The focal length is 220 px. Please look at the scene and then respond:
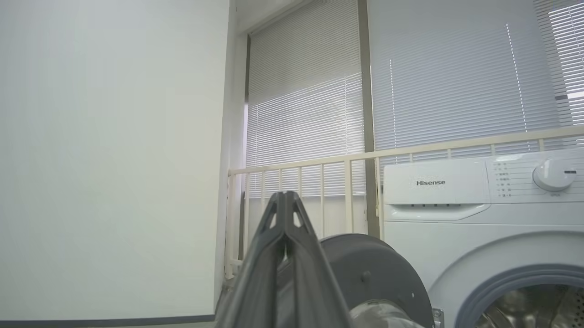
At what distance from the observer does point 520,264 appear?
1.231ft

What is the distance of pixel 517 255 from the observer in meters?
0.381

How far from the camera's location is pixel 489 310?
38.8 centimetres

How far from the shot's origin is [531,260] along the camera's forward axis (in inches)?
14.44

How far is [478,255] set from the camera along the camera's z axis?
414 mm

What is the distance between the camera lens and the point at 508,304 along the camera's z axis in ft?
1.233

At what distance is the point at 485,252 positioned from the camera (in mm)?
409
